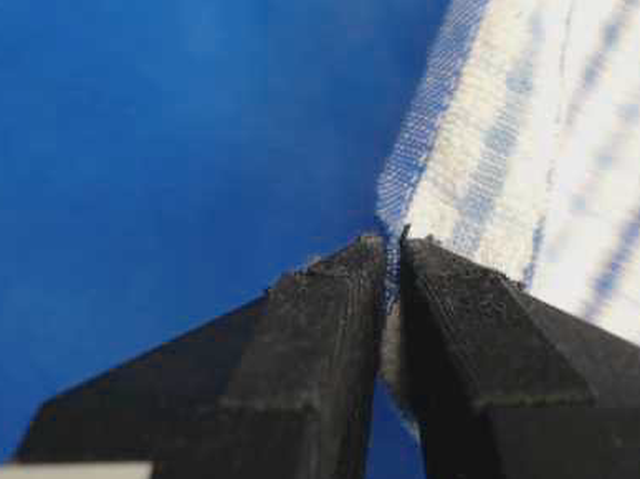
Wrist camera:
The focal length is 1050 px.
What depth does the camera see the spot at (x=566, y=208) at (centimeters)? The spot at (x=566, y=208) sits about 22 centimeters away.
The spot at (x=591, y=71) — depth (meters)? The depth is 0.23 meters.
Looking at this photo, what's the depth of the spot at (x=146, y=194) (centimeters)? Approximately 24 centimeters.
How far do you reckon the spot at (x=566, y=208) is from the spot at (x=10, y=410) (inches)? The distance is about 5 inches.
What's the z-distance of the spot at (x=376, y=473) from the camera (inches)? 8 inches or so.
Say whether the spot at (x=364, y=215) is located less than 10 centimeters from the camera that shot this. no
